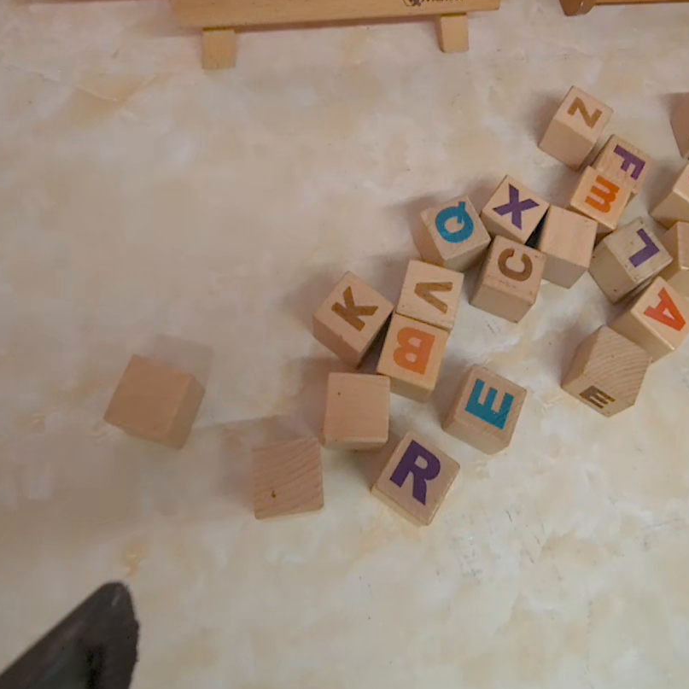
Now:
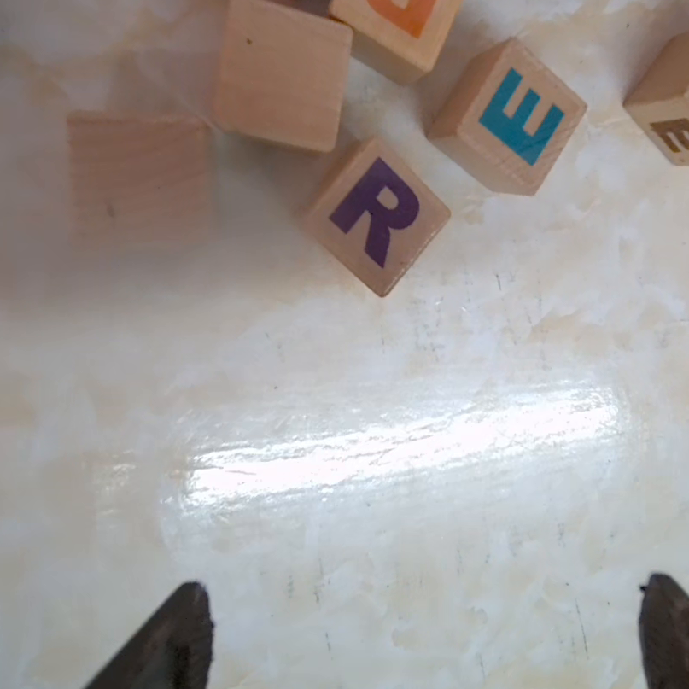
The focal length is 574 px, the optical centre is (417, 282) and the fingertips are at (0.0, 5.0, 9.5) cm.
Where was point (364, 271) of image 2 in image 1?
[413, 510]
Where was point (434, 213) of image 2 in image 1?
[449, 466]
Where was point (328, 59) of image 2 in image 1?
[378, 394]
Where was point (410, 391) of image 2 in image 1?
[463, 611]
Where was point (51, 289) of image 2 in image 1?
[230, 563]
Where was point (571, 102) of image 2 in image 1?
[516, 390]
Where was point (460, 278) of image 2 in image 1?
[482, 518]
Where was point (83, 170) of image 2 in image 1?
[259, 474]
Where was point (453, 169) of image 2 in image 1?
[464, 446]
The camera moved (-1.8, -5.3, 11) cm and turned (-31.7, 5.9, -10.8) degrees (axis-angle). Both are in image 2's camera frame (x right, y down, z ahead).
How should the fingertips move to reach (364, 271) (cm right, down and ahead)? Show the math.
In image 1: (413, 510)
Lens distortion: small, but non-square pixels can throw off triangulation
Estimated depth ≈ 15.1 cm
Right of the camera = (x − centre x) × depth / focal length = (364 − 417) × 15.1 / 574 = -1.4 cm
Down from the camera = (y − centre y) × depth / focal length = (271 − 282) × 15.1 / 574 = -0.3 cm
From the fingertips = (right, down, depth) − fingertips = (-1.4, -0.3, 15.1) − (0.0, 5.0, 9.5) = (-1.4, -5.3, 5.6) cm
Would closing now pinch that exact spot? no
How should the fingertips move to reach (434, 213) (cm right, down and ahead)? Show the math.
In image 1: (449, 466)
Lens distortion: small, but non-square pixels can throw off triangulation
Estimated depth ≈ 15.3 cm
Right of the camera = (x − centre x) × depth / focal length = (434 − 417) × 15.3 / 574 = 0.5 cm
Down from the camera = (y − centre y) × depth / focal length = (213 − 282) × 15.3 / 574 = -1.8 cm
From the fingertips = (right, down, depth) − fingertips = (0.5, -1.8, 15.3) − (0.0, 5.0, 9.5) = (0.5, -6.8, 5.8) cm
Would closing now pinch that exact spot? no
